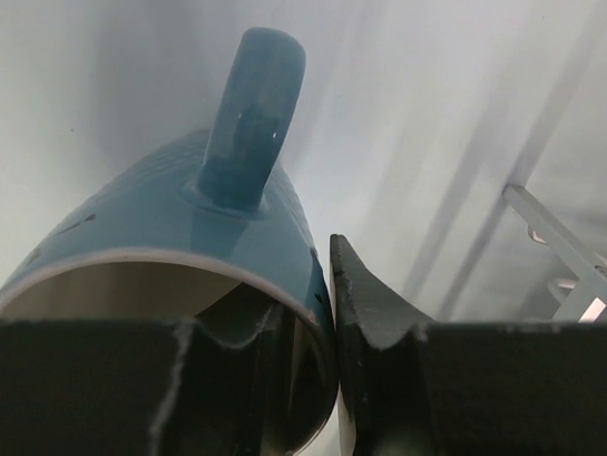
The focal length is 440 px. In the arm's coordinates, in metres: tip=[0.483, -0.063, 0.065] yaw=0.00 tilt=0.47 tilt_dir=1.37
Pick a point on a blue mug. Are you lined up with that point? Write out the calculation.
Blue mug: pixel (204, 219)
Spot straight below the gripper: (302, 186)
Gap right in the image ≈ -0.027 m
Gap up in the image ≈ 0.034 m, ignoring height (the point only appears below the landing spot because of the viewpoint)
Image right, in the arm's axes = (cos(yaw), sin(yaw)) = (cos(0.00), sin(0.00)) = (1.000, 0.000)
Image up, in the arm's axes = (-sin(yaw), cos(yaw)) = (0.000, 1.000)
Move = gap right · image right + gap up · image up = -0.027 · (1.000, 0.000) + 0.034 · (0.000, 1.000) = (-0.027, 0.034) m
Goal = tip + move = (0.483, -0.063) + (-0.027, 0.034) = (0.456, -0.029) m
Length of the move = √((-0.027)² + 0.034²) = 0.043 m
Lined up (within 0.02 m)? 0.043 ≥ 0.02, so no
